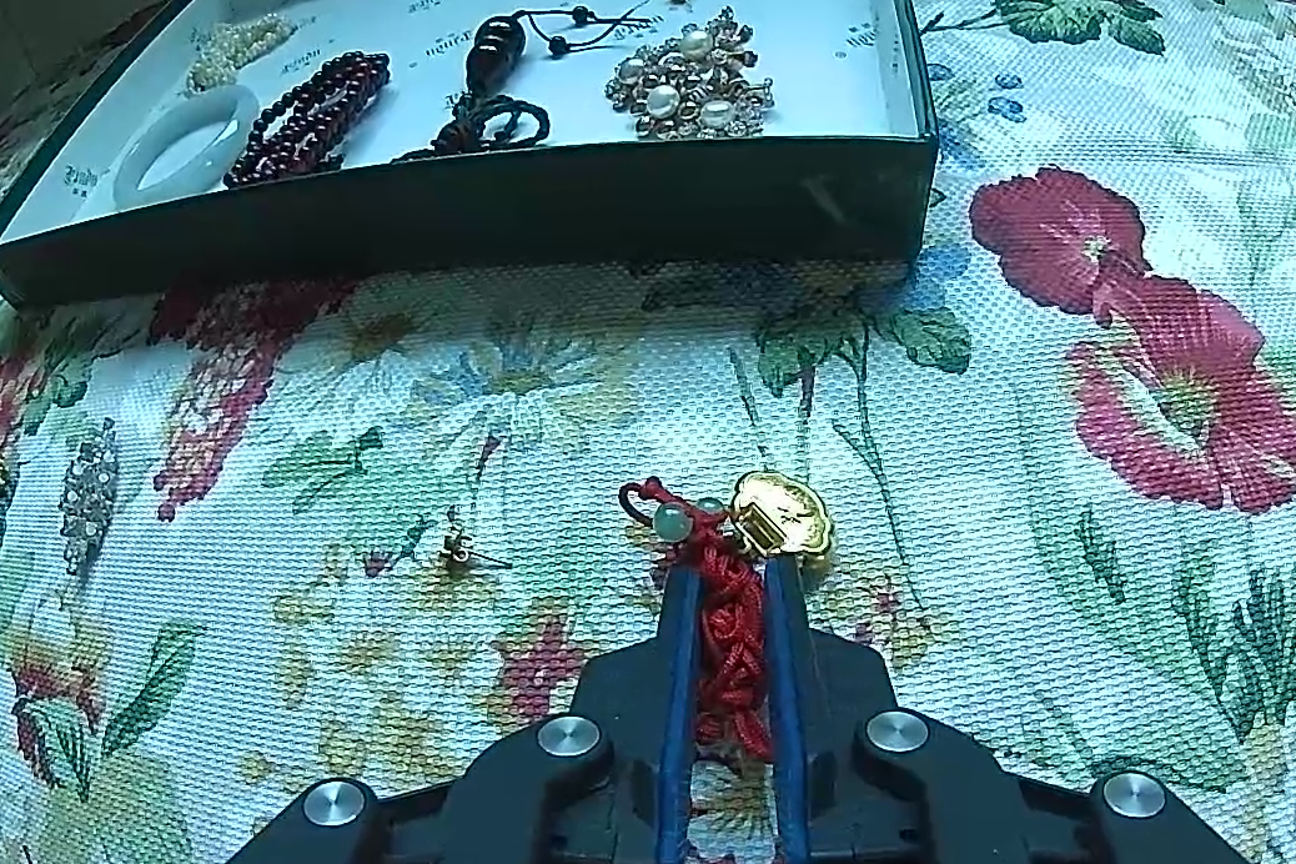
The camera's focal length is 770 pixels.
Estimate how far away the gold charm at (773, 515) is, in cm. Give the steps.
Physical span ≈ 1.9 cm
Edges: (728, 510), (833, 523)
Apparent span = √((833 − 728)² + (523 − 510)²) = 106 px
Depth = focal length × physical span / apparent span = 770 × 1.9 / 106 = 13.8 cm
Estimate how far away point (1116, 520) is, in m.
0.132
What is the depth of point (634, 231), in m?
0.168
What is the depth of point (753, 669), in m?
0.116
